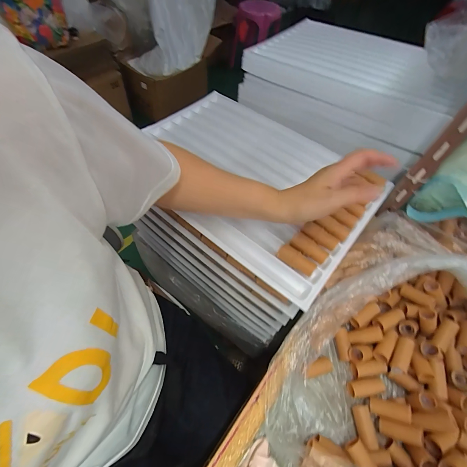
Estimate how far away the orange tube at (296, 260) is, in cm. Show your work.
Opposite edges: (279, 248), (313, 272)
Real span ≈ 6.0 cm
Span in pixels = √((313 − 279)² + (272 − 248)²) = 42 px
Focal length ≈ 260 px
Depth = focal length × real span / span in pixels = 260 × 6.0 / 42 = 37.1 cm
